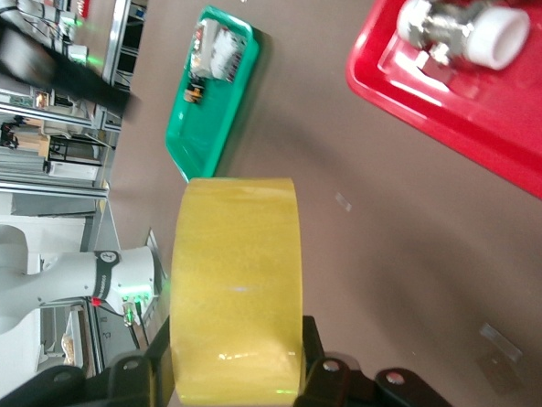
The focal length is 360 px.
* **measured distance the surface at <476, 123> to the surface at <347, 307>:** 238 mm
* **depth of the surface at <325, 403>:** 92 mm
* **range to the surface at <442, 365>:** 323 mm
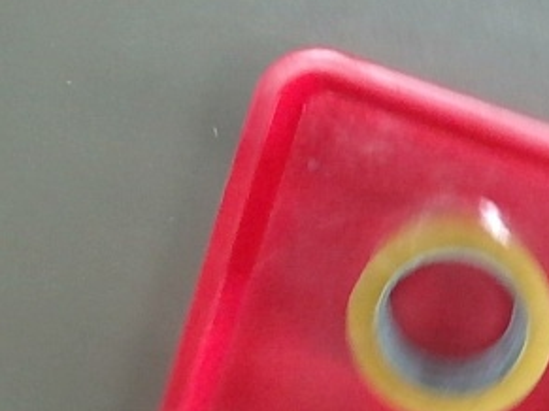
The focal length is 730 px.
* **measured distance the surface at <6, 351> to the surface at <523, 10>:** 386 mm
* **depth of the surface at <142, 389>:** 485 mm
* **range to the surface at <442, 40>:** 405 mm
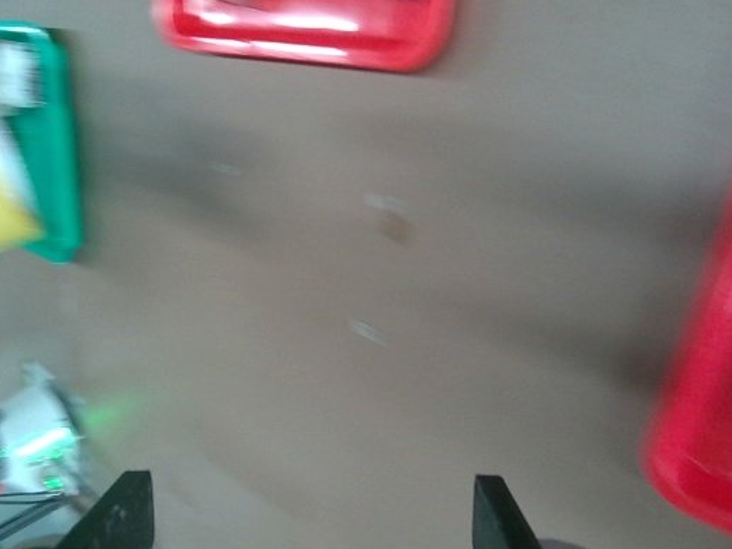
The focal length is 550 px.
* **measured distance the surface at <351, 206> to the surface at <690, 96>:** 283 mm
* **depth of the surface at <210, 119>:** 604 mm
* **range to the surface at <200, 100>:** 606 mm
